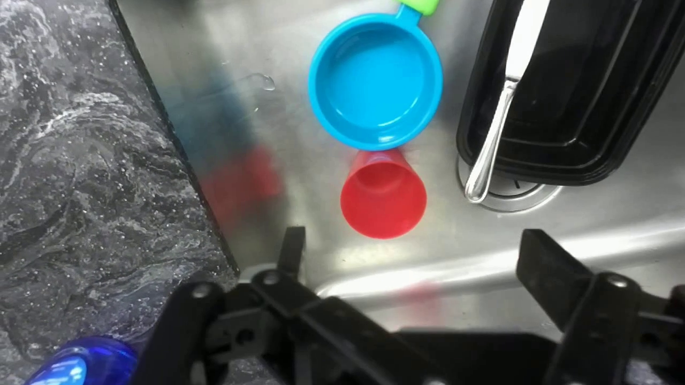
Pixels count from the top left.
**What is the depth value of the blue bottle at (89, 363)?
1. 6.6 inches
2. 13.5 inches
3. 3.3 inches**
2.

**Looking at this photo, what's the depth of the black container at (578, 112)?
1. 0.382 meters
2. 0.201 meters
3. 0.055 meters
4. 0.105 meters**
1.

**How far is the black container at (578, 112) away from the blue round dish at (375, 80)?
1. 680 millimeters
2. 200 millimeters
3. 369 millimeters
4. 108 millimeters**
2.

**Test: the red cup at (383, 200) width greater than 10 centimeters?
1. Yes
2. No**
2.

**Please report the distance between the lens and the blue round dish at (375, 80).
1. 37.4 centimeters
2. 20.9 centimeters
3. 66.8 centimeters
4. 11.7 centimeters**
1.

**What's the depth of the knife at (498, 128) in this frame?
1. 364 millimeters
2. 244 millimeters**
1.

